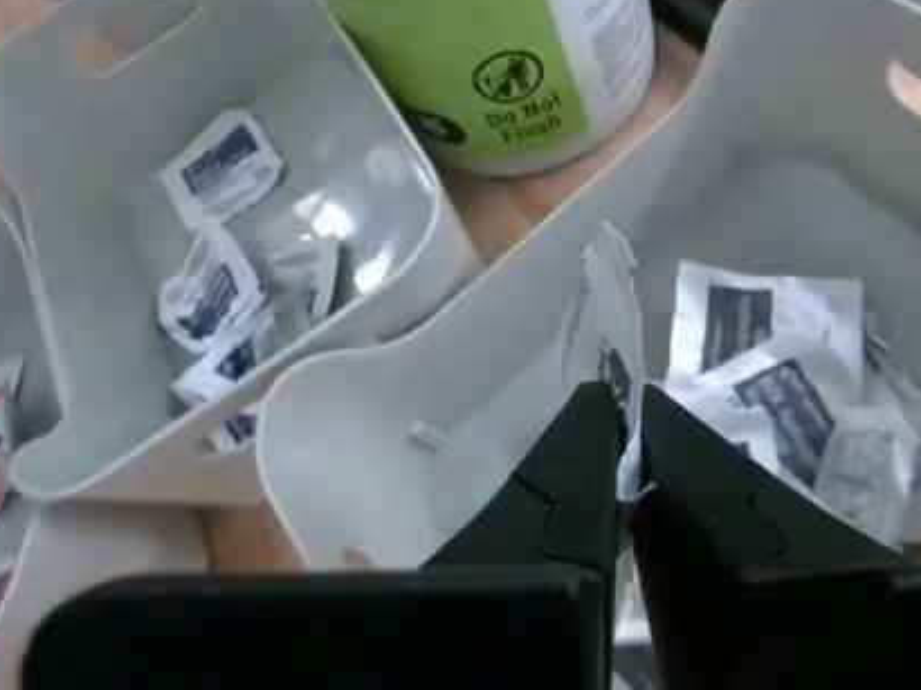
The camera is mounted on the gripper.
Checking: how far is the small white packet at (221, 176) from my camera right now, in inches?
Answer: 12.6
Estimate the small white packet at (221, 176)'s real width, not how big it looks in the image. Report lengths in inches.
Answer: 2.0
